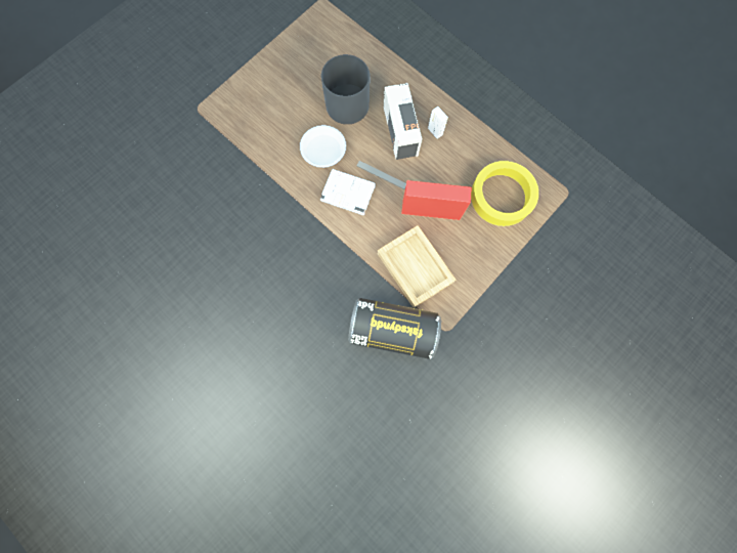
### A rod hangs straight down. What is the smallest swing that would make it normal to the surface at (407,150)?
90 degrees

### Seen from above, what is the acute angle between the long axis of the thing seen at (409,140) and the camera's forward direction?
13 degrees

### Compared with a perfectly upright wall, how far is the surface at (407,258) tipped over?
90 degrees

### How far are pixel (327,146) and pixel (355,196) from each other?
102 mm

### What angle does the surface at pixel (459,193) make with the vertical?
90 degrees

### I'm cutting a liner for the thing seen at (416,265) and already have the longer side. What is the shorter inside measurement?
57 mm

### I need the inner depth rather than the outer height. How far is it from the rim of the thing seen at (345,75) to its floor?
67 mm

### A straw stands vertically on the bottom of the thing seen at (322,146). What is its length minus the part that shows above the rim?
13 mm

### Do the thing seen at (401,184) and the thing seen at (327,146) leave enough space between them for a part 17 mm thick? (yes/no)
yes

